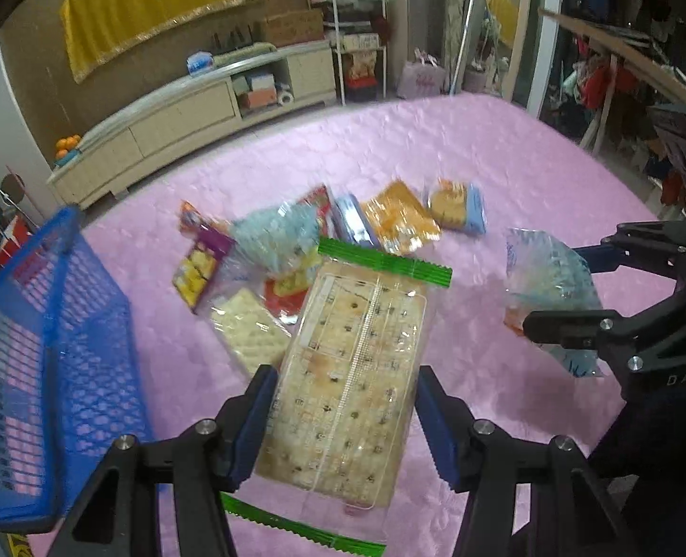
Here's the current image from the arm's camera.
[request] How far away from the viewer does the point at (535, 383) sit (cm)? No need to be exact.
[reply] 18cm
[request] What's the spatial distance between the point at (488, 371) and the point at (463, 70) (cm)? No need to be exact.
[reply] 204cm
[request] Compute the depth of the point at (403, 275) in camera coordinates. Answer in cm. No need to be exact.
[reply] 14cm
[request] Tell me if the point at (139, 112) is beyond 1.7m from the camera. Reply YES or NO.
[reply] NO
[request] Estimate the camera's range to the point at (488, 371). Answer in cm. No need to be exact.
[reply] 19cm
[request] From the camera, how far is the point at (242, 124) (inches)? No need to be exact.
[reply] 52in
